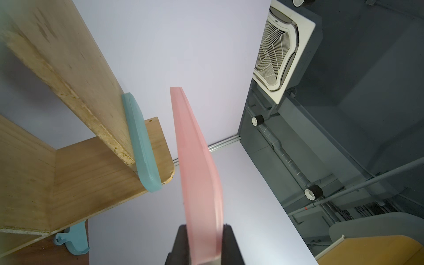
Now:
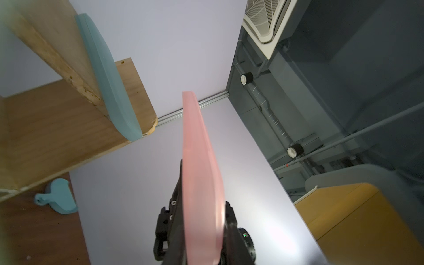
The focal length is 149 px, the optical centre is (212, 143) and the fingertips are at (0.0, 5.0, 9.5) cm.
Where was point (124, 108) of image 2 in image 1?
[150, 166]
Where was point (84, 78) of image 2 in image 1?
[124, 146]
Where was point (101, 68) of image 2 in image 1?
[136, 134]
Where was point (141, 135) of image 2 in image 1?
[160, 185]
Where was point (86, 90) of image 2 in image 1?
[124, 155]
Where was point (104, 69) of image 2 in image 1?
[138, 137]
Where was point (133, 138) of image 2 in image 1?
[153, 190]
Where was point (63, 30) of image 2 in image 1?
[115, 112]
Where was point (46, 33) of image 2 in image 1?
[106, 122]
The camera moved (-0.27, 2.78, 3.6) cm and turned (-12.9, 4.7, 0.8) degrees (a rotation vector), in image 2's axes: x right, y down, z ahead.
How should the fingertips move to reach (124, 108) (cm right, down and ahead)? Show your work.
Same point in image 1: (150, 166)
Lens distortion: small, but non-square pixels can throw off triangulation
Estimated depth ≈ 21.0 cm
Right of the camera ≈ -12.4 cm
Down from the camera ≈ -4.7 cm
From the fingertips = (right, down, depth) - fingertips = (-12.4, -4.7, 21.0) - (0.0, 5.0, 9.5) = (-12.4, -9.7, 11.5) cm
If I closed now, would that point be between the fingertips? no
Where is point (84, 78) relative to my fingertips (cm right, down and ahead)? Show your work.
Same point in image 1: (124, 146)
Lens distortion: small, but non-square pixels can throw off triangulation
Estimated depth ≈ 16.9 cm
Right of the camera ≈ -14.6 cm
Down from the camera ≈ -7.0 cm
From the fingertips = (right, down, depth) - fingertips = (-14.6, -7.0, 16.9) - (0.0, 5.0, 9.5) = (-14.6, -12.0, 7.4) cm
If I closed now, would that point be between the fingertips? no
